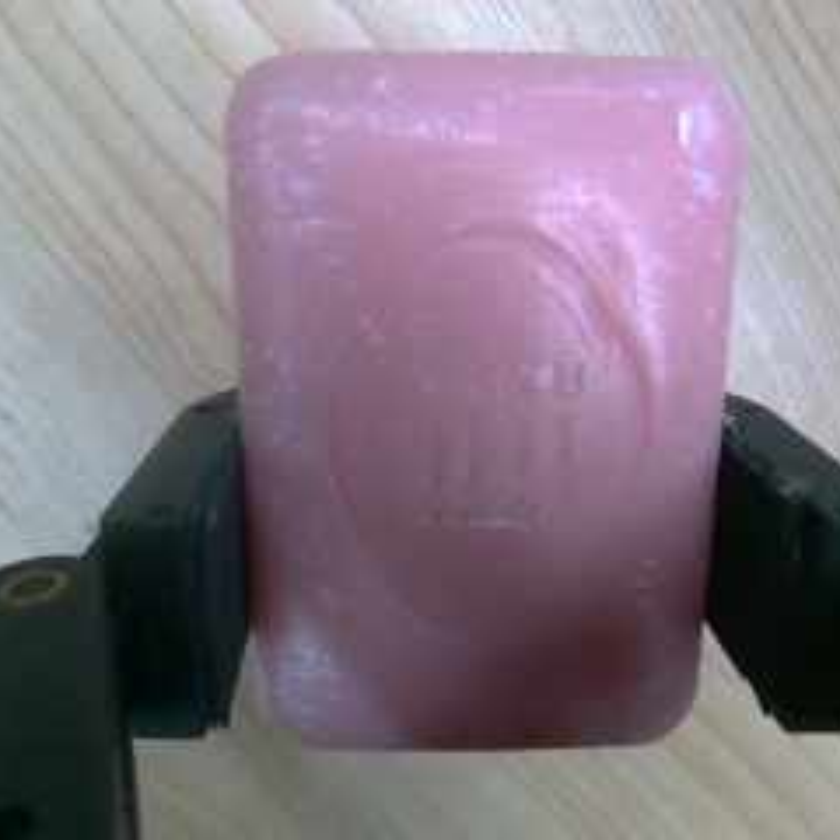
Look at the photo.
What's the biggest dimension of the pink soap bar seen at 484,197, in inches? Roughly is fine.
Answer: 3 in
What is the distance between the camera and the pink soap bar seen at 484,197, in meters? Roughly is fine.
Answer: 0.07 m
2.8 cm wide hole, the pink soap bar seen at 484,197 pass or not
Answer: no
